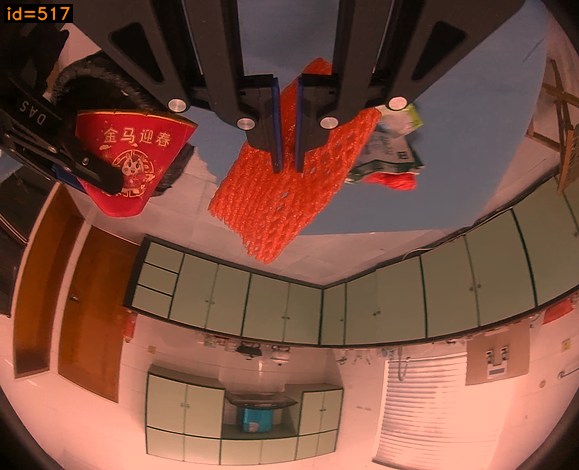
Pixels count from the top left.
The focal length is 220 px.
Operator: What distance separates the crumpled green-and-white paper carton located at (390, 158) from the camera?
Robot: 0.8 ft
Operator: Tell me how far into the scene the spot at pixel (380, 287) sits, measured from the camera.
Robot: 5.9 ft
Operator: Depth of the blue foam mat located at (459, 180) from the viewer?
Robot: 1.0 ft
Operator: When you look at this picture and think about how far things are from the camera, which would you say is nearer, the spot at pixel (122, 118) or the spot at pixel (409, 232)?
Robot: the spot at pixel (122, 118)
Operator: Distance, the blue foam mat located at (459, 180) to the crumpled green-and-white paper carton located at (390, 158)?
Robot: 0.6 ft
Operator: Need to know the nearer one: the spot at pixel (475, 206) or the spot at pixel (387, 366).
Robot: the spot at pixel (475, 206)
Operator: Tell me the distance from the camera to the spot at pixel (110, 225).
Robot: 6.0 ft
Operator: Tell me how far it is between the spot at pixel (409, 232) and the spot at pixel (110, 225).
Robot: 9.3 ft
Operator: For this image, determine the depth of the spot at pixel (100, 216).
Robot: 5.5 ft
